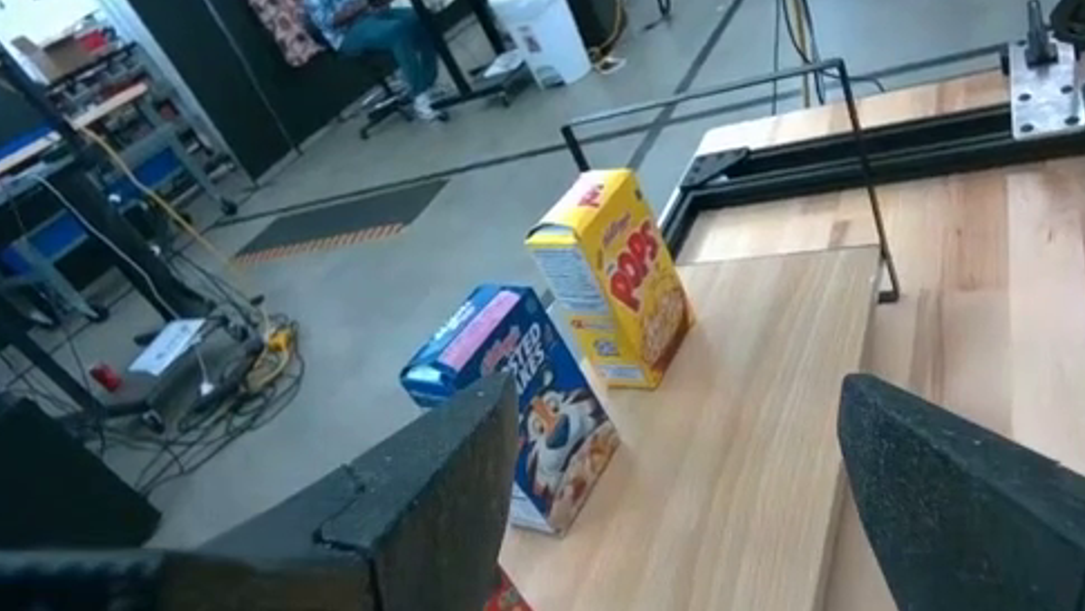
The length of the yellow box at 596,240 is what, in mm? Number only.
131
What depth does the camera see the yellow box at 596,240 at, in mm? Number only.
414
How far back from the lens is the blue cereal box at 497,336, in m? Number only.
0.36
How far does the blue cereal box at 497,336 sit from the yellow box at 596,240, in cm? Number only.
9
